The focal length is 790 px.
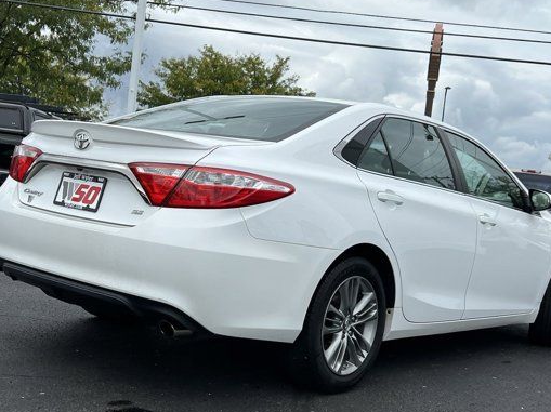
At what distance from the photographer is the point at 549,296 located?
19.7 feet

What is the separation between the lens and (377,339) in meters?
4.35

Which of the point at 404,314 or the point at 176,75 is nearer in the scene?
the point at 404,314

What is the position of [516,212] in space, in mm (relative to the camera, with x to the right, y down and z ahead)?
(1708, 46, 5578)

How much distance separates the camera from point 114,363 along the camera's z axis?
4.41 metres

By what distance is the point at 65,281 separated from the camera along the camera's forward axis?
380cm

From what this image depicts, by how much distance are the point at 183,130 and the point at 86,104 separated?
26.8 m

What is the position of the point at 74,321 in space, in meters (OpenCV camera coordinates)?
(-1.36, 0.78, 5.35)

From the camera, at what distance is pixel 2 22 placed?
26.1m

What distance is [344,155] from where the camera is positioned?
4191 millimetres

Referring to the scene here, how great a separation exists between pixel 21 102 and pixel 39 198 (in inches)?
472

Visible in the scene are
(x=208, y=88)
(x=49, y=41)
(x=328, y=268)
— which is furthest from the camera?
(x=208, y=88)

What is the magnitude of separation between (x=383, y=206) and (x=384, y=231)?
0.14 meters

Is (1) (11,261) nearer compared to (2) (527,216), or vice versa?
(1) (11,261)

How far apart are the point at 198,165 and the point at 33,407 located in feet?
4.36

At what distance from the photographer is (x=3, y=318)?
526cm

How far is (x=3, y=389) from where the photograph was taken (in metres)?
3.80

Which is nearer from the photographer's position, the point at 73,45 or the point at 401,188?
the point at 401,188

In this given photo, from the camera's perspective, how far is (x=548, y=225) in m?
5.92

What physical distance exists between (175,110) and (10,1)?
21.9 m

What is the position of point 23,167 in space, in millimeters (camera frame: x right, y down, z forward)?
(-1378, -213, 4307)

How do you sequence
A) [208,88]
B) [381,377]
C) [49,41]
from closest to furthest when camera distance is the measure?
[381,377] → [49,41] → [208,88]

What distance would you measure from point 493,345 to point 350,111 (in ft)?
8.49
